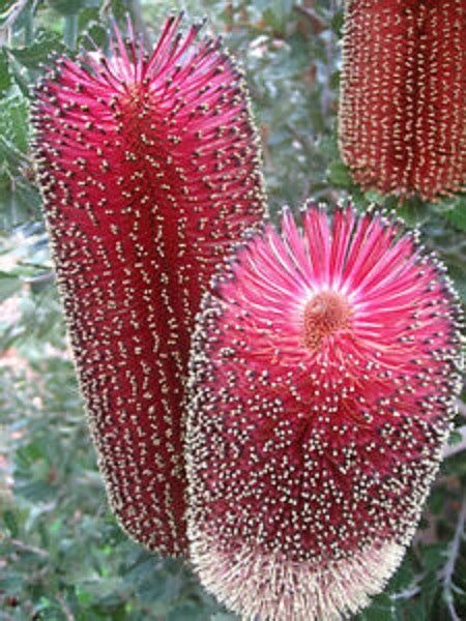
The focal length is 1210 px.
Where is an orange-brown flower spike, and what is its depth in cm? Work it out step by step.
Location: (142, 245)
Opposite edges: (138, 539), (167, 22)
Apparent span = √((167 - 138)² + (539 - 22)²) = 518 px
Real span ≈ 16.0 cm
Distance from the camera = focal length × real span / apparent span = 1210 × 16.0 / 518 = 37.4 cm
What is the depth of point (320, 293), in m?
0.35
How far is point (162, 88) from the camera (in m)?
0.37
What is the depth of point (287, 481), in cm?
35.3
